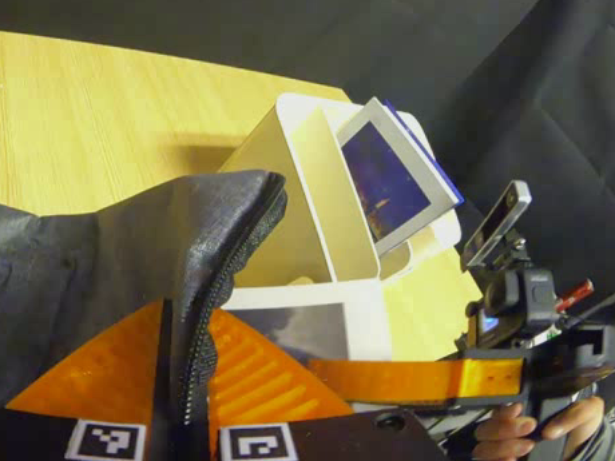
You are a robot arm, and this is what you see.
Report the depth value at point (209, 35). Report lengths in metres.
0.651
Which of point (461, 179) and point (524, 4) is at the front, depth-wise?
point (524, 4)
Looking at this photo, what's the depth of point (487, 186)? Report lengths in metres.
1.385
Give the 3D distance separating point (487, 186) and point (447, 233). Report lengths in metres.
0.863
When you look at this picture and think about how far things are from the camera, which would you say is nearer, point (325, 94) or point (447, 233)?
point (447, 233)
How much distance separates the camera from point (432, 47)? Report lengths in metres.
1.039
